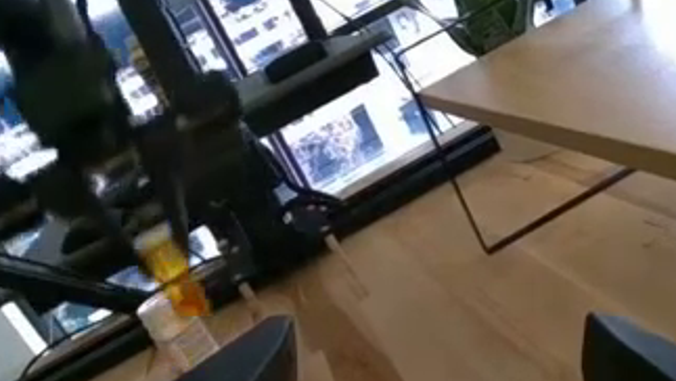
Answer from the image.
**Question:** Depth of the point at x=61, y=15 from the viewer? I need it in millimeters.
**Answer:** 423 millimetres

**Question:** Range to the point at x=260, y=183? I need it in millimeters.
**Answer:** 754 millimetres

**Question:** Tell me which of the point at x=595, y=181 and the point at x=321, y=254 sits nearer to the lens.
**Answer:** The point at x=595, y=181

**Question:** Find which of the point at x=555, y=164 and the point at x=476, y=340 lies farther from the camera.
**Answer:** The point at x=555, y=164

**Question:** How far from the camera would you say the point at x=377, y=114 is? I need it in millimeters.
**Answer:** 3117 millimetres

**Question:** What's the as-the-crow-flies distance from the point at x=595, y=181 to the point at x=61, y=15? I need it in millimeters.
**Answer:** 442 millimetres

